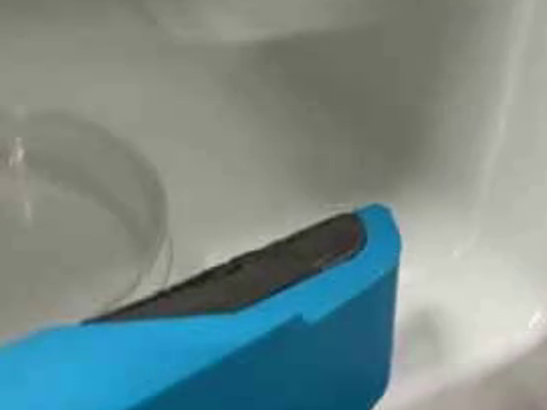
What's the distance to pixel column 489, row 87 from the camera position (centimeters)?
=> It's about 21 centimeters away.
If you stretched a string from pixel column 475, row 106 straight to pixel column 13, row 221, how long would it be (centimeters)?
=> Around 11 centimeters, point to point.
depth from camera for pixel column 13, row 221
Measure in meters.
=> About 0.22 meters from the camera.
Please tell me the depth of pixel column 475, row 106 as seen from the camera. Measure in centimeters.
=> Its depth is about 21 centimeters.
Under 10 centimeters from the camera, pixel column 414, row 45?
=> No.
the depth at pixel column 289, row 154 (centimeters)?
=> Maybe 25 centimeters.
